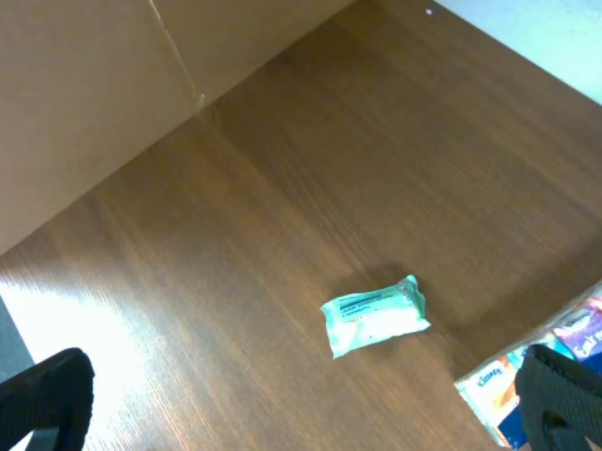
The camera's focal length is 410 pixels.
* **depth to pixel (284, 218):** 558 millimeters
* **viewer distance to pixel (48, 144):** 535 millimeters
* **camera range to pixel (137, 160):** 635 millimeters
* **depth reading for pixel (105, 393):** 501 millimeters
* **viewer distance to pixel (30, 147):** 523 millimeters
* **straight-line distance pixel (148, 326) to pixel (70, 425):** 470 millimeters
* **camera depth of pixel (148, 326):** 527 millimeters
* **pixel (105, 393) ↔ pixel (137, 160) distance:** 332 millimeters
